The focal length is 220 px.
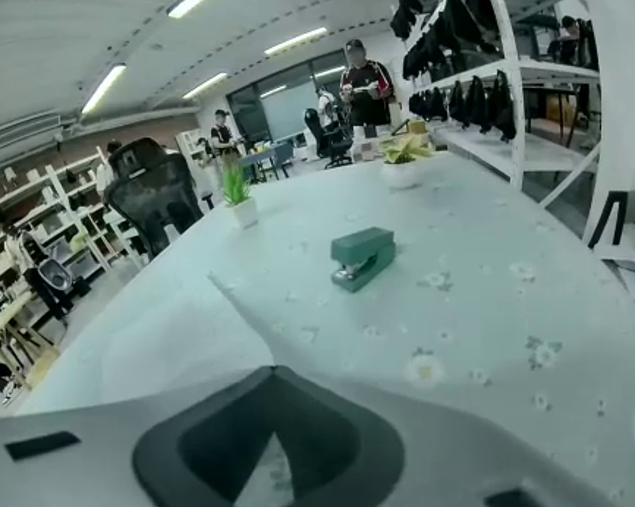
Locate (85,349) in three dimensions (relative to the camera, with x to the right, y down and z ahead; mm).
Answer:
(-291, 126, 172)

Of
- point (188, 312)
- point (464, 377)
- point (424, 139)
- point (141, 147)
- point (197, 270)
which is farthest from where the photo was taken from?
point (424, 139)

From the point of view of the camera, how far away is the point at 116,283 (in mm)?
2225

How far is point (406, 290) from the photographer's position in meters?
0.175

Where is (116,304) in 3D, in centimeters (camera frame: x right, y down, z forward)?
(-31.1, 8.0, 25.2)

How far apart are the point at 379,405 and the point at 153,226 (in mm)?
1478

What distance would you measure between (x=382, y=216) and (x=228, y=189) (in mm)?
246

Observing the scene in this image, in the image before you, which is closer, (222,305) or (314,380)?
(314,380)

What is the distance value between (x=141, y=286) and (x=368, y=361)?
349 mm

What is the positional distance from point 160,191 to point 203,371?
50.95 inches

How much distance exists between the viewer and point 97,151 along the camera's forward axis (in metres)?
2.837

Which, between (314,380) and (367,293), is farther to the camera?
(367,293)

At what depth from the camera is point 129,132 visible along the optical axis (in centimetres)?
351.3

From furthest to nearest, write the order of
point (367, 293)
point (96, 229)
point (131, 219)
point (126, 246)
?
point (96, 229), point (126, 246), point (131, 219), point (367, 293)

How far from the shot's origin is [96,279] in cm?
254.0

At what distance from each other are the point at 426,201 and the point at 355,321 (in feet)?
0.744

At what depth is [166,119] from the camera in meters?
4.387

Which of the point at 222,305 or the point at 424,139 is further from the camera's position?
the point at 424,139

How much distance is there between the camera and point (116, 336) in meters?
0.188

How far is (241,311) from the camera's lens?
19.3 centimetres

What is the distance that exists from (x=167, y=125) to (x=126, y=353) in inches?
259.61

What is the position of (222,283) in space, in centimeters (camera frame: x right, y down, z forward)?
(-11.2, 3.6, 24.1)

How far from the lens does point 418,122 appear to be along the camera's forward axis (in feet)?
5.511
